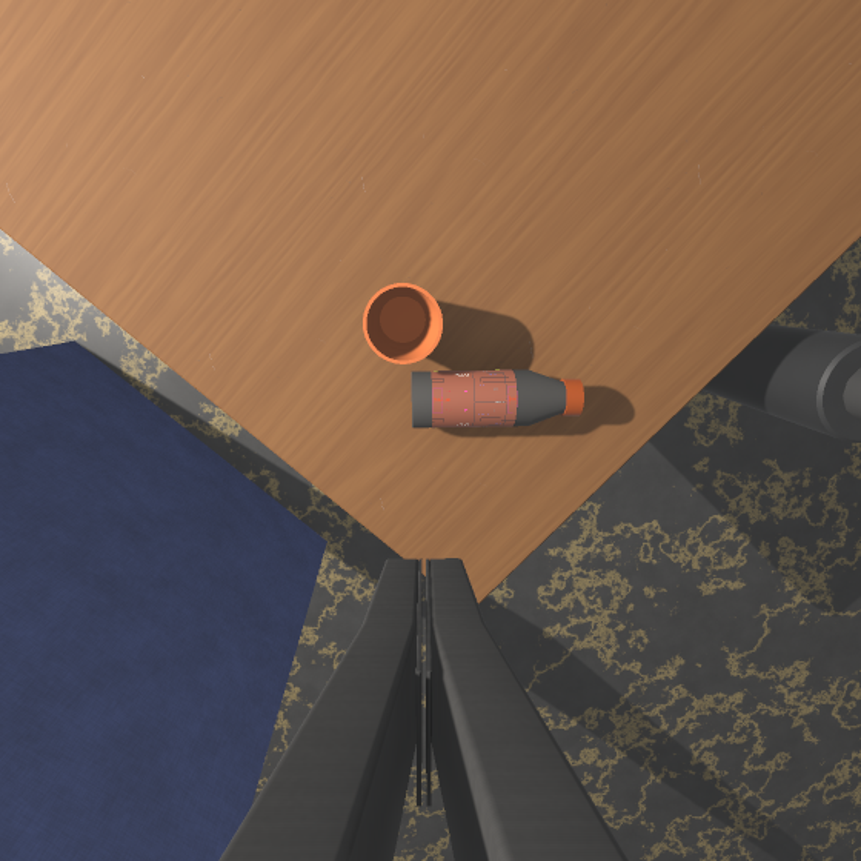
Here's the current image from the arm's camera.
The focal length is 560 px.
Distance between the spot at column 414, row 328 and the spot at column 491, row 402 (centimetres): 8.8 cm
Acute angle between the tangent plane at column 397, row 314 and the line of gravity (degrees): 90 degrees
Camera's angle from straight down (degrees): 15 degrees
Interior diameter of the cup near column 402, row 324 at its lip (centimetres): 5.2 cm
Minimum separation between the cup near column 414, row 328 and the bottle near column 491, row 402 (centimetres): 1.5 cm
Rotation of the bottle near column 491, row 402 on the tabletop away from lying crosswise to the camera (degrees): 0 degrees
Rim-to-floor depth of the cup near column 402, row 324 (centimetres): 5.1 cm
